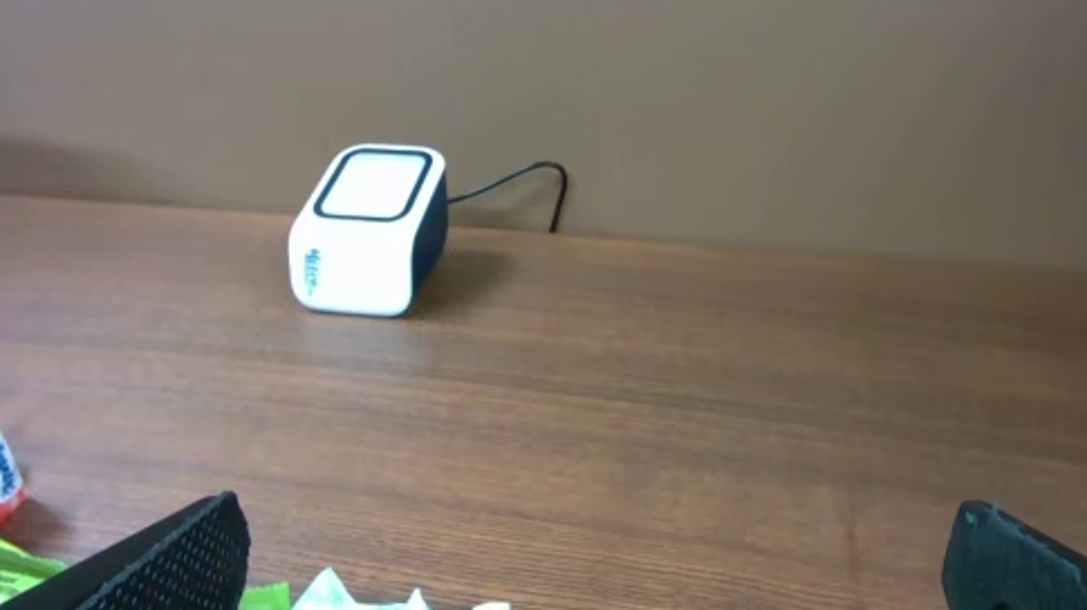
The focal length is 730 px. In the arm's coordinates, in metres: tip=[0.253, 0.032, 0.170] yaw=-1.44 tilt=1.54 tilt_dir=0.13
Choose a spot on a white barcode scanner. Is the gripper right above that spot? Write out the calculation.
White barcode scanner: pixel (370, 225)
Where the gripper would land: below the picture
Offset right in the picture ≈ -0.151 m
Offset up in the picture ≈ 0.383 m
Picture right, in the arm's axes = (cos(yaw), sin(yaw)) = (cos(-1.44), sin(-1.44)) = (0.130, -0.991)
Picture up, in the arm's axes = (-sin(yaw), cos(yaw)) = (0.991, 0.130)
Move = offset right × picture right + offset up × picture up = -0.151 × (0.130, -0.991) + 0.383 × (0.991, 0.130) = (0.360, 0.199) m
New position = tip + move = (0.253, 0.032) + (0.360, 0.199) = (0.613, 0.231) m
Distance to move = √(0.360² + 0.199²) = 0.411 m
Lined up (within 0.02 m)? 0.411 ≥ 0.02, so no
